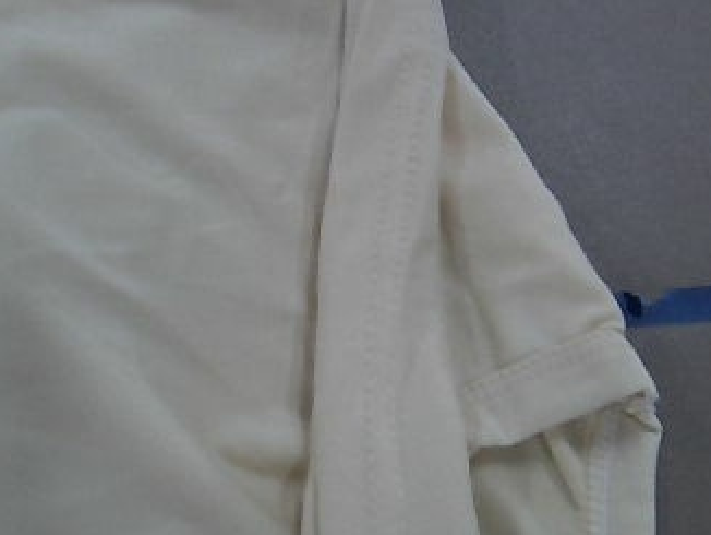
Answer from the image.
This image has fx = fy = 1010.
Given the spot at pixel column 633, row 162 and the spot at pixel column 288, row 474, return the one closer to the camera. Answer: spot at pixel column 288, row 474
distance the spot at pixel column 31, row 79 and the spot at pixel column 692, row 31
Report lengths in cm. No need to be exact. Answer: 19
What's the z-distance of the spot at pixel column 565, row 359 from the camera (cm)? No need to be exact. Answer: 23
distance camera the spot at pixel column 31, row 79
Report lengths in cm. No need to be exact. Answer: 28
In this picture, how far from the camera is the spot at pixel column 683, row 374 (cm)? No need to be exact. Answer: 25
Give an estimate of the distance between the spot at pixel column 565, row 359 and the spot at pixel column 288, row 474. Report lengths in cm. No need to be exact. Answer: 7
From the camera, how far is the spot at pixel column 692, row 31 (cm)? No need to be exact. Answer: 30
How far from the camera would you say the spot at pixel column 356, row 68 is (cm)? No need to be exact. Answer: 28
